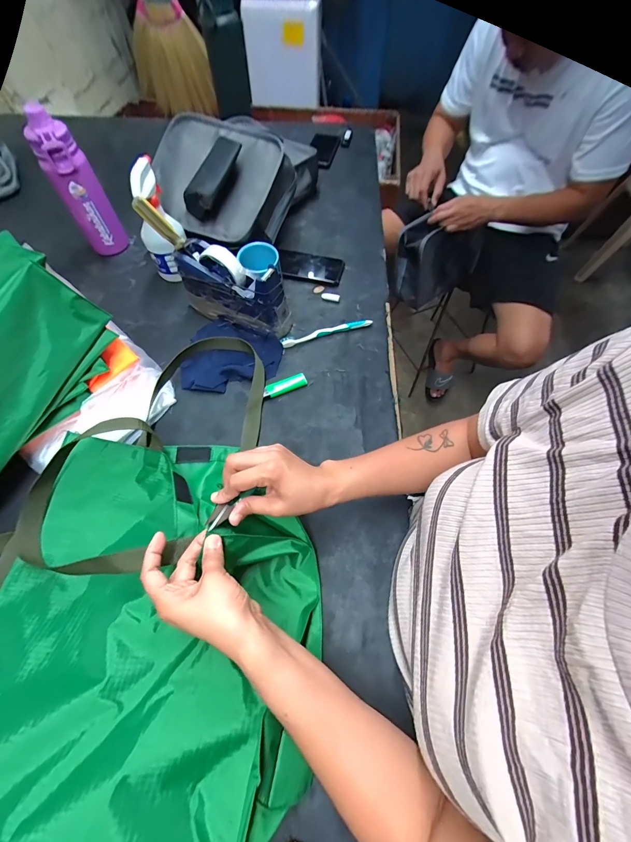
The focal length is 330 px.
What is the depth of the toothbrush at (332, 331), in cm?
60.4
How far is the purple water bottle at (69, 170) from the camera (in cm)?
63.1
